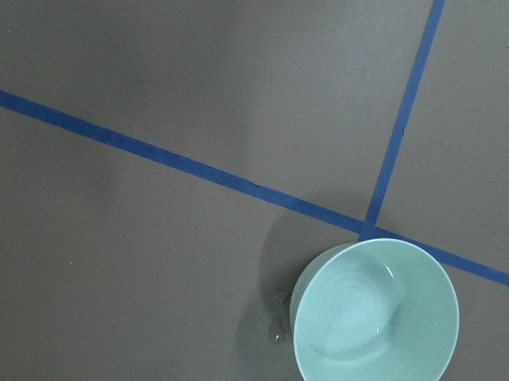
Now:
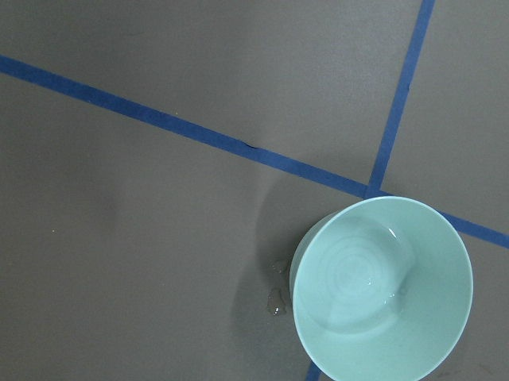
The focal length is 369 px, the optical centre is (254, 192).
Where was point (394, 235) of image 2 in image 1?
[388, 268]
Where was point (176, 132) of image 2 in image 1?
[188, 171]
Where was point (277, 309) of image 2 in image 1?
[277, 336]
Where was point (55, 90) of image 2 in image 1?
[76, 132]
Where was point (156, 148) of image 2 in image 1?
[168, 187]
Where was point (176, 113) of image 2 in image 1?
[188, 154]
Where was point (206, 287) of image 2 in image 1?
[212, 316]
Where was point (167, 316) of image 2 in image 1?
[175, 343]
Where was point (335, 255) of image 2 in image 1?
[332, 287]
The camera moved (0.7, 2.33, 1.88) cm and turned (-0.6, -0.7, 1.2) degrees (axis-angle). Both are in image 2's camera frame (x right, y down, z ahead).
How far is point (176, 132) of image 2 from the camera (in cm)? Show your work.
Match in image 1: (188, 171)
Lens distortion: small
Without the rotation = (188, 171) rotated by (0.6, 0.7, -1.2) degrees = (192, 169)
Disparity in y = 169 - 132 = 37 px
Pixels from centre = 169 - 192 = -23 px
Depth = (focal length * move down - pixels from centre * move ahead) / disparity = (369 * 2.33 - (-23) * 1.88) / 37 = (859.77 - (-43.24)) / 37 = 903.01 / 37 = 24.4 cm
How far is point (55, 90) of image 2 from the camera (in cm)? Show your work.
Match in image 1: (76, 132)
Lens distortion: small
Without the rotation = (76, 132) rotated by (0.6, 0.7, -1.2) degrees = (80, 132)
Disparity in y = 132 - 90 = 42 px
Pixels from centre = 132 - 192 = -60 px
Depth = (focal length * move down - pixels from centre * move ahead) / disparity = (369 * 2.33 - (-60) * 1.88) / 42 = (859.77 - (-112.8)) / 42 = 972.57 / 42 = 23.2 cm
